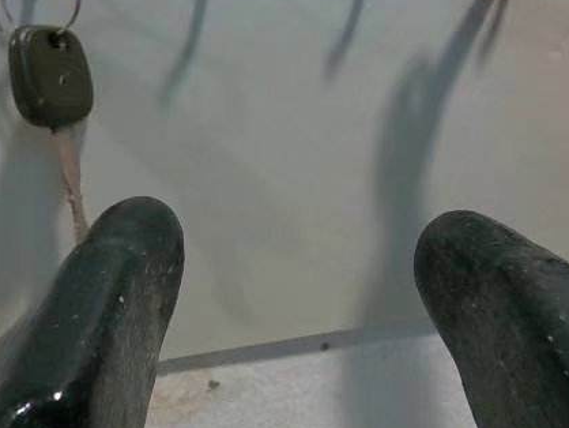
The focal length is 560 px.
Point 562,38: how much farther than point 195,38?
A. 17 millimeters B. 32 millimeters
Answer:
B.
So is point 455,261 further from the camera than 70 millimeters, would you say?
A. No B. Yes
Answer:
B.
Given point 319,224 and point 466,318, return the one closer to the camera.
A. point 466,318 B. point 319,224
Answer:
A.
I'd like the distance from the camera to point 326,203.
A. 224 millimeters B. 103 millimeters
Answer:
A.
